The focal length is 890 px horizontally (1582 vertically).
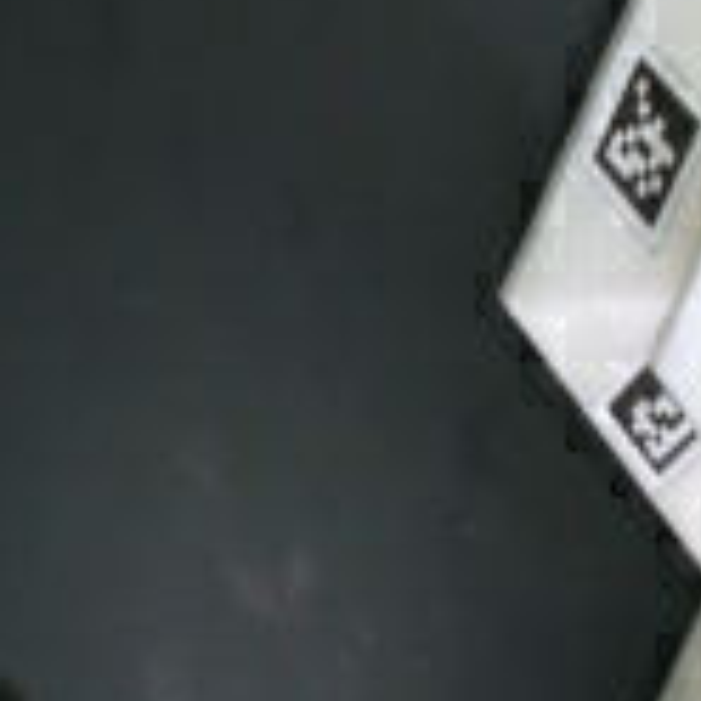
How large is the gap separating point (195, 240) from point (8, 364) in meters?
0.054

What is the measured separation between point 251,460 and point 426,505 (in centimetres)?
5.2

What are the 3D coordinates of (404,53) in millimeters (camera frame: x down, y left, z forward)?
(-46, -15, 245)

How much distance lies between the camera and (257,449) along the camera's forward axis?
0.842 feet

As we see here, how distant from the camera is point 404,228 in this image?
0.251 m

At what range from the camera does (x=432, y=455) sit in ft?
0.853

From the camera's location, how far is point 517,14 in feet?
0.807

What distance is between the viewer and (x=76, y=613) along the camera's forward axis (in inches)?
10.21

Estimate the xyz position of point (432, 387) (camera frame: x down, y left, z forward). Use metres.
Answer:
(0.006, -0.024, 0.258)

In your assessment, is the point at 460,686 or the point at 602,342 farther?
the point at 460,686

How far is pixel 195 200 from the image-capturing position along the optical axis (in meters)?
0.247

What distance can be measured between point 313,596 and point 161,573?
0.044 metres

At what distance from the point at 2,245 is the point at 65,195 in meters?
0.018

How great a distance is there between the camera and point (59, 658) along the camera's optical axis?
26.1 centimetres

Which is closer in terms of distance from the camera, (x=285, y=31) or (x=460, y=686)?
(x=285, y=31)

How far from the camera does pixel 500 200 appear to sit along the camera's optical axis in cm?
25.2

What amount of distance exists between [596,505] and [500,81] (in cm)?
7.8

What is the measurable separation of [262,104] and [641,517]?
132 mm

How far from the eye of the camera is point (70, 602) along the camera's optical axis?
25.9cm

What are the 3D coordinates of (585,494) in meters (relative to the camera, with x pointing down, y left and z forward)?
(0.024, -0.070, 0.264)
